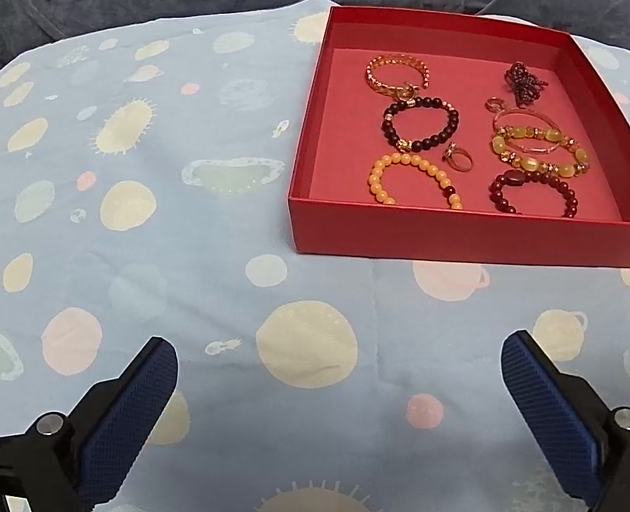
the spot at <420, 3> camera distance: 0.71 m
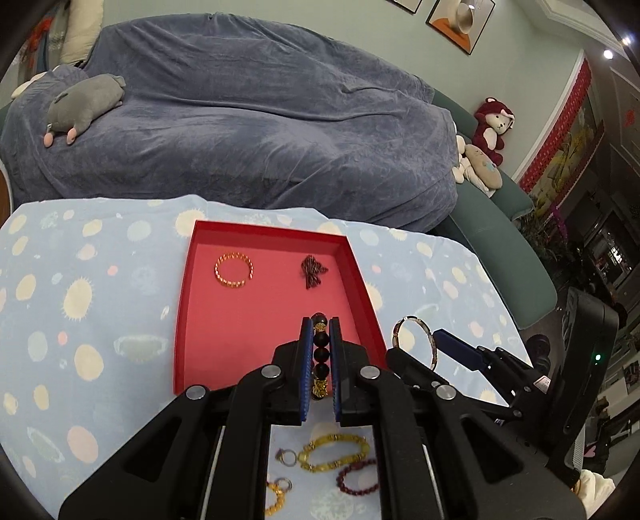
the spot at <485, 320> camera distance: 0.47 m
